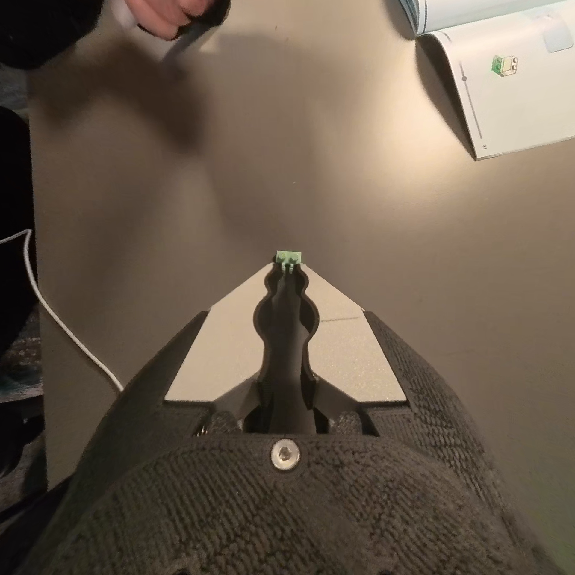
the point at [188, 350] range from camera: 0.08 metres
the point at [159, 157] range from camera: 0.18 metres
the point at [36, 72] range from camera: 0.21 metres
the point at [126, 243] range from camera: 0.17 metres
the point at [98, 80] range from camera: 0.20 metres
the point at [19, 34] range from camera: 0.18 metres
